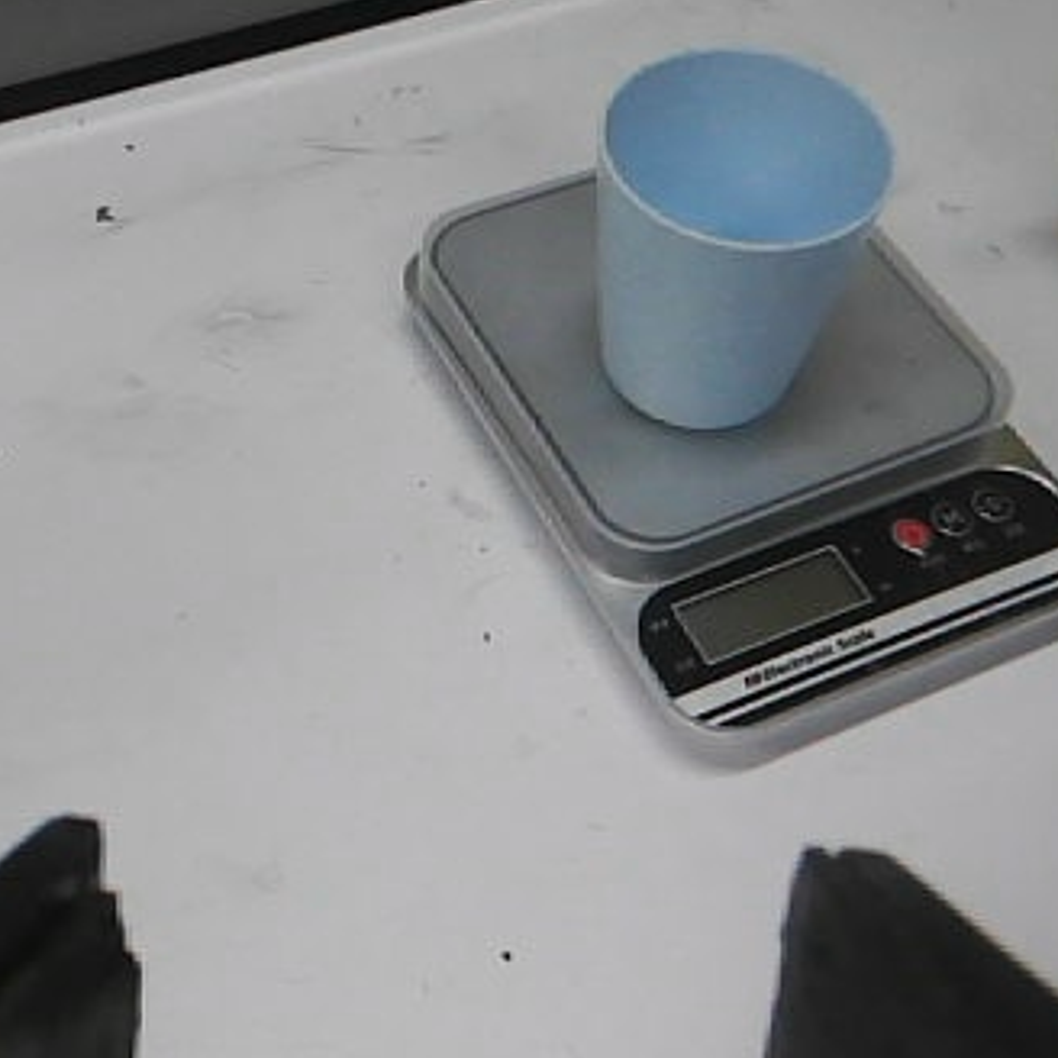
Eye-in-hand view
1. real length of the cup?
3.9 inches.
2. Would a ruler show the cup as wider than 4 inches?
No.
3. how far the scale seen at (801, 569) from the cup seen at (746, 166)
4.5 inches.
